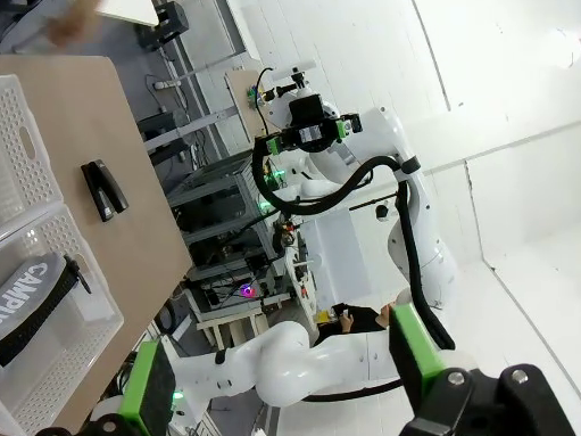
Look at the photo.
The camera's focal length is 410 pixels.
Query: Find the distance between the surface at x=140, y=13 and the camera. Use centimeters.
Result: The camera is 114.5 cm from the surface at x=140, y=13.
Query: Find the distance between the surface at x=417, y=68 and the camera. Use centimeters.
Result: The camera is 370.1 cm from the surface at x=417, y=68.
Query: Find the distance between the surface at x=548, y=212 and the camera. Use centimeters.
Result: The camera is 409.6 cm from the surface at x=548, y=212.
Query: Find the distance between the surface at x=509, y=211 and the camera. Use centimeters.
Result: The camera is 413.3 cm from the surface at x=509, y=211.
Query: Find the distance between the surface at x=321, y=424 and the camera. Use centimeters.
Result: The camera is 298.8 cm from the surface at x=321, y=424.
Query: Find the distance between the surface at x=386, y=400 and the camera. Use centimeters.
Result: The camera is 297.3 cm from the surface at x=386, y=400.
